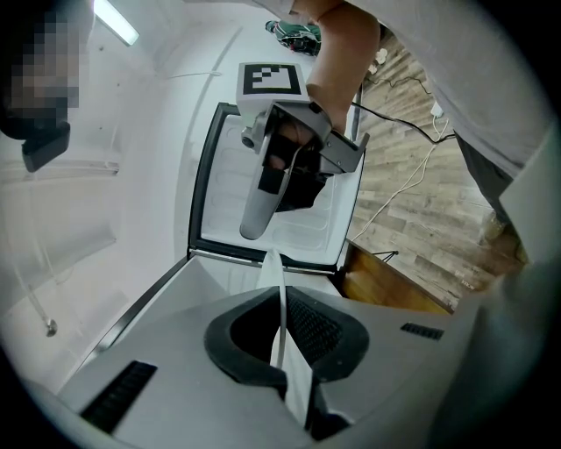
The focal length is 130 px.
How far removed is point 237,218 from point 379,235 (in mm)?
1302

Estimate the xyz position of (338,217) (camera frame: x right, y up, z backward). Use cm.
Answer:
(17.2, 1.7, -37.2)

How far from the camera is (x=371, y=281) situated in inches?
11.64

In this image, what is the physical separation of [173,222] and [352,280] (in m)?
2.32

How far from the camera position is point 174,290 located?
0.767ft

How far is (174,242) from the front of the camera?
181.2 cm

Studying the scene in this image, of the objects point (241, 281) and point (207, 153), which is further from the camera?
point (241, 281)

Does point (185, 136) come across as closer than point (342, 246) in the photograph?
No

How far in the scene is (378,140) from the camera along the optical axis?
1.20 m

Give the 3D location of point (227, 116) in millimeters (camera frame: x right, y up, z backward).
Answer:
(-143, 291, -287)

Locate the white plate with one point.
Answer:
(283, 321)

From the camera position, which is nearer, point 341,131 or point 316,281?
point 341,131

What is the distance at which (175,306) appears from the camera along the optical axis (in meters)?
0.23

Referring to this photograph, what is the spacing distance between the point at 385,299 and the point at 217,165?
533mm

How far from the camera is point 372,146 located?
50.54 inches

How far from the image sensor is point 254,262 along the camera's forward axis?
374 mm

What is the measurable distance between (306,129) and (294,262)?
35.5 cm

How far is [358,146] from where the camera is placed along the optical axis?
0.12 meters
